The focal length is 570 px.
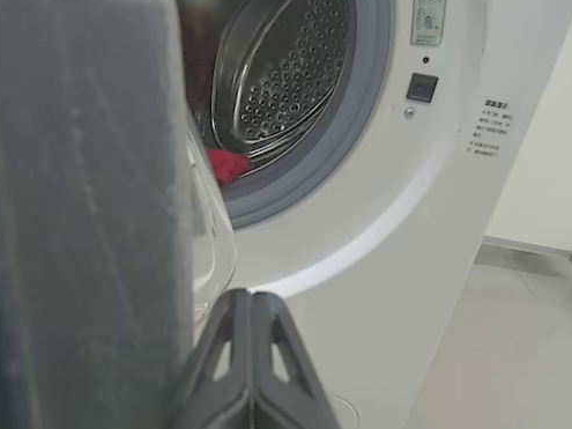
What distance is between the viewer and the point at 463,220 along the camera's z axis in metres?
0.50

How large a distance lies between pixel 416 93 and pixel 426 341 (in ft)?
0.81

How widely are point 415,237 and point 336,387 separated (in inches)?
7.54

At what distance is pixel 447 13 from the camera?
43.7 centimetres

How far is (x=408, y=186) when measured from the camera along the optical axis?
0.49 m

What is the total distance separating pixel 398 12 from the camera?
434 millimetres

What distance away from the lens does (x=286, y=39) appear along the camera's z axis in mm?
740

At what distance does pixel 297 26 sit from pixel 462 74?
1.089 ft

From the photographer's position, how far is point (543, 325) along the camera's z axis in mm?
1081

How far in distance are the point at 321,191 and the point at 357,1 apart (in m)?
0.15

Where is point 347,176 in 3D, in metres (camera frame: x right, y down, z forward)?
(0.054, -0.031, 0.489)

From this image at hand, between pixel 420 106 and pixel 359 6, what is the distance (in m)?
0.09

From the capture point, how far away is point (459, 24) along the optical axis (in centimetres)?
44.0

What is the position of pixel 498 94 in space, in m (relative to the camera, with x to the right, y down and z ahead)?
(0.166, -0.092, 0.449)

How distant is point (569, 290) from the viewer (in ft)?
4.07

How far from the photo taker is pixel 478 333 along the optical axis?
101.2 cm

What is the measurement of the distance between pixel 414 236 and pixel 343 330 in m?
0.12

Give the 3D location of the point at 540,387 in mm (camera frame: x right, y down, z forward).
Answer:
(413, 282, 904)
